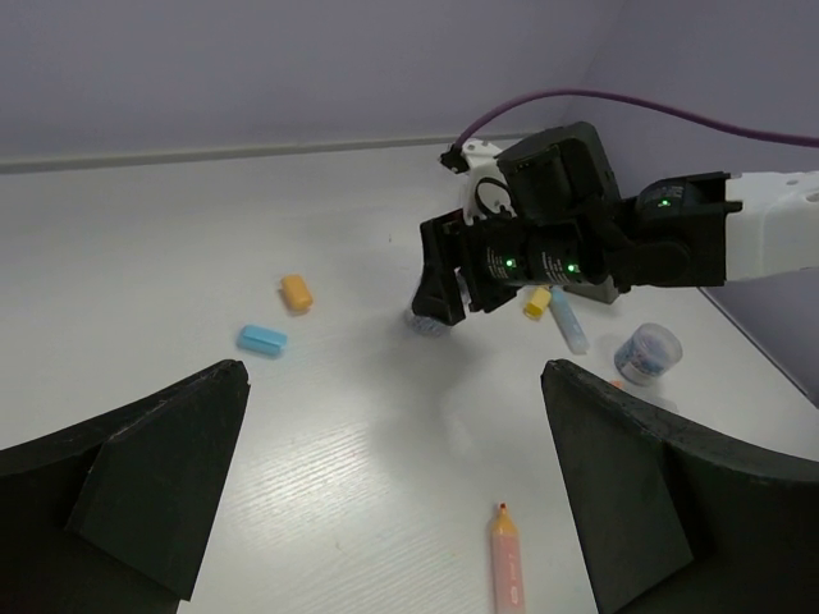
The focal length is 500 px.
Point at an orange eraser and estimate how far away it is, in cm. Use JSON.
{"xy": [294, 288], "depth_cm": 53.1}
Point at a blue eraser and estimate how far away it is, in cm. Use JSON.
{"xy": [262, 339], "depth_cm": 48.1}
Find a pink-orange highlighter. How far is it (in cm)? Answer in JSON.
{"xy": [507, 572], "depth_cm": 41.0}
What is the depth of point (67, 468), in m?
0.075
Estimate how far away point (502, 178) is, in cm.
44.4
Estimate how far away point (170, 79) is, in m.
0.588
